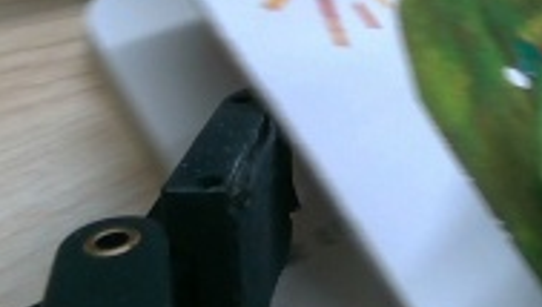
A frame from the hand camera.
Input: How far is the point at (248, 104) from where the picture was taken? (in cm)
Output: 9.2 cm
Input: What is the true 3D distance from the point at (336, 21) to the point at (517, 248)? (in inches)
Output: 1.8 in
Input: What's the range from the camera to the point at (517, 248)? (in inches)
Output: 3.6 in
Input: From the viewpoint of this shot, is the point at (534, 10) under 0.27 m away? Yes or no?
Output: yes
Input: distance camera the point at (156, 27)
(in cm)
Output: 14.6 cm
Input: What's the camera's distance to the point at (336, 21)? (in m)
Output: 0.099 m
